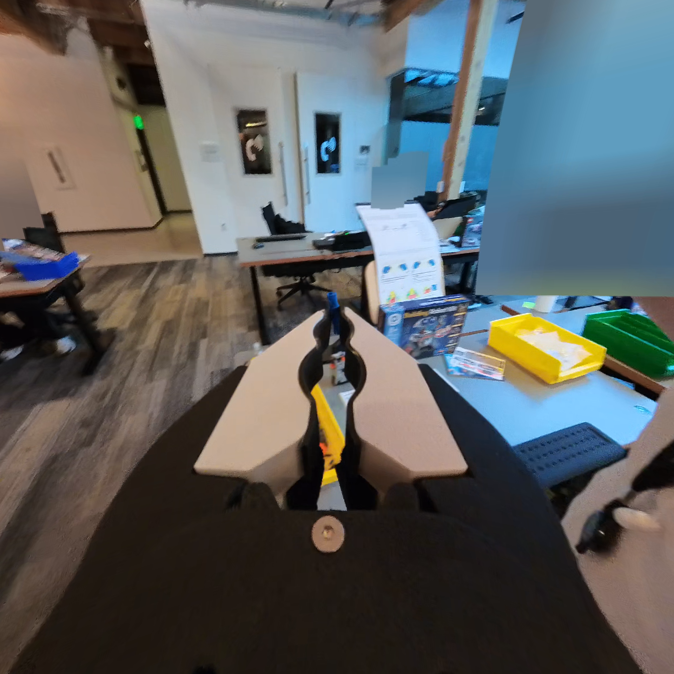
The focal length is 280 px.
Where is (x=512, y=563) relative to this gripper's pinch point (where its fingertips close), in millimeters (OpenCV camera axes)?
(30, 52, -106)

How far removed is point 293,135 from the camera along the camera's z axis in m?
4.185

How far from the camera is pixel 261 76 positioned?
3.733 meters

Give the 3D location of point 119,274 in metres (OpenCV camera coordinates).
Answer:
(-3.010, -0.861, 3.908)

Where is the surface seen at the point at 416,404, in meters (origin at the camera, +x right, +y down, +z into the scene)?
(0.023, 0.019, 0.080)

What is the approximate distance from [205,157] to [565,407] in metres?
4.906

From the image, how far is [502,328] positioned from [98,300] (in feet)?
12.979

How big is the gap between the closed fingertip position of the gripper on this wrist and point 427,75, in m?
5.370

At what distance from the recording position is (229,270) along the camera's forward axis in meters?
4.120

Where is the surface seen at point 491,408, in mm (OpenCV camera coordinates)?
(463, 215, 846)

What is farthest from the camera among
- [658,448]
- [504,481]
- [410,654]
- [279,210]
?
[279,210]

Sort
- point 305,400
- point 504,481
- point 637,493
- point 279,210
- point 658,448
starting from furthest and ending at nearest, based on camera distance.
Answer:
point 279,210 → point 637,493 → point 658,448 → point 305,400 → point 504,481

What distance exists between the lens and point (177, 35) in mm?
3352

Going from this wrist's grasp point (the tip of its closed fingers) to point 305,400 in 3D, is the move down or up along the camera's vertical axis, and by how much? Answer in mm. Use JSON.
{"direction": "down", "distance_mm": 33}

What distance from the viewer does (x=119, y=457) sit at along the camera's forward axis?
1499 mm

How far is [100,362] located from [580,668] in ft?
9.402

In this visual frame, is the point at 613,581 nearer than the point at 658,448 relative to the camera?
No

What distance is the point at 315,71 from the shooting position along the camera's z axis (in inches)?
153.98

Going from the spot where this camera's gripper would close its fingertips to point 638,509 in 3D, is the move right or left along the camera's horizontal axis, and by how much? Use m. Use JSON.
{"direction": "right", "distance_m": 0.368}

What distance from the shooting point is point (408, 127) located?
418.1cm

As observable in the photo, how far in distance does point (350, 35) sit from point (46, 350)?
16.988 feet

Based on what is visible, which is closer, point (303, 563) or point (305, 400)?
point (303, 563)

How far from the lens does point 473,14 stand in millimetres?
2672

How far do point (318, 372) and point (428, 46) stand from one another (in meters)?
5.376

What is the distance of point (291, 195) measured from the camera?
4559 mm

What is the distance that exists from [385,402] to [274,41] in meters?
5.274

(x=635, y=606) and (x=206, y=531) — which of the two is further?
(x=635, y=606)
